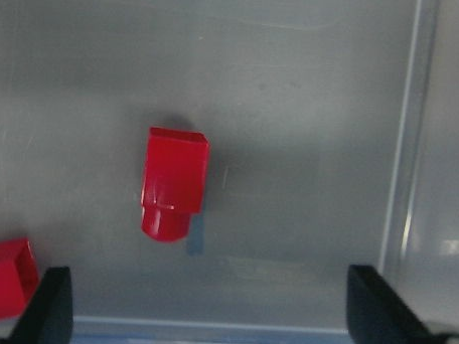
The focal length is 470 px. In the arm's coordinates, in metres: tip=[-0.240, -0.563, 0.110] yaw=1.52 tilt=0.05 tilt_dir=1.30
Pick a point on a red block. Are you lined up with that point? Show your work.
Red block: pixel (176, 154)
Where the gripper would land: (193, 202)
Error right in the picture ≈ -0.007 m
Error up in the picture ≈ 0.026 m
Picture right, in the arm's axes = (cos(yaw), sin(yaw)) = (cos(1.52), sin(1.52)) = (0.051, 0.999)
Picture up, in the arm's axes = (-sin(yaw), cos(yaw)) = (-0.999, 0.051)
Move = error right * picture right + error up * picture up = -0.007 * (0.051, 0.999) + 0.026 * (-0.999, 0.051) = (-0.026, -0.006) m
New position = tip + move = (-0.240, -0.563) + (-0.026, -0.006) = (-0.266, -0.569) m
Length of the move = sqrt((-0.026)^2 + (-0.006)^2) = 0.027 m
Lined up (within 0.02 m)? 0.027 >= 0.02, so no
